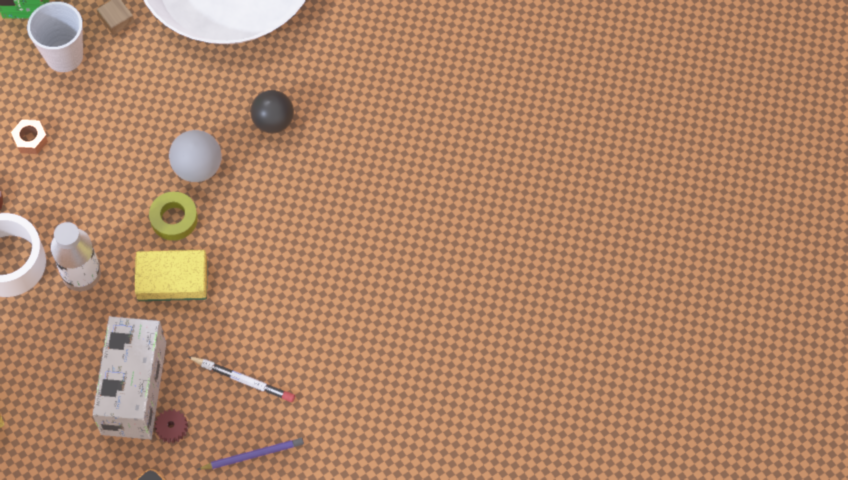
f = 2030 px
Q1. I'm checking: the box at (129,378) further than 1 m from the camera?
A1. yes

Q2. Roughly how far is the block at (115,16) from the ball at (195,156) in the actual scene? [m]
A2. 0.26 m

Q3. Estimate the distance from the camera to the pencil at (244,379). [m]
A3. 2.50 m

